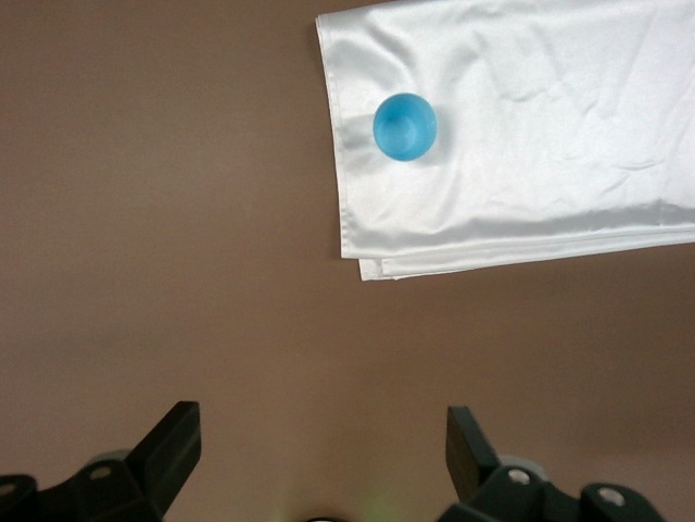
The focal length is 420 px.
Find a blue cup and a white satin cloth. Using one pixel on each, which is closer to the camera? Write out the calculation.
Blue cup: at (404, 120), depth ~ 48.6 cm
White satin cloth: at (560, 157), depth ~ 56.0 cm
Depths: 48.6 < 56.0
Closer to the camera: blue cup
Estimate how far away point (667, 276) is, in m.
0.588
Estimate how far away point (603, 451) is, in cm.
64.4
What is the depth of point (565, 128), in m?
0.553
